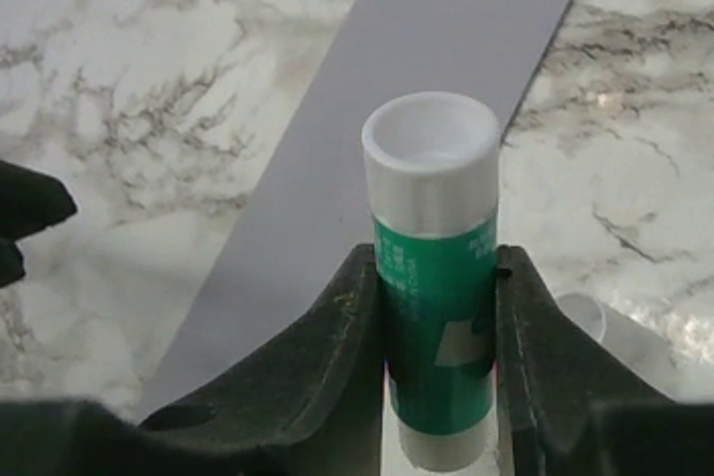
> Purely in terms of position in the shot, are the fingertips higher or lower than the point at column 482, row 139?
Lower.
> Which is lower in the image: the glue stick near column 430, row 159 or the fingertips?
The fingertips.
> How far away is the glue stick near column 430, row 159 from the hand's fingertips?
4.4 centimetres.
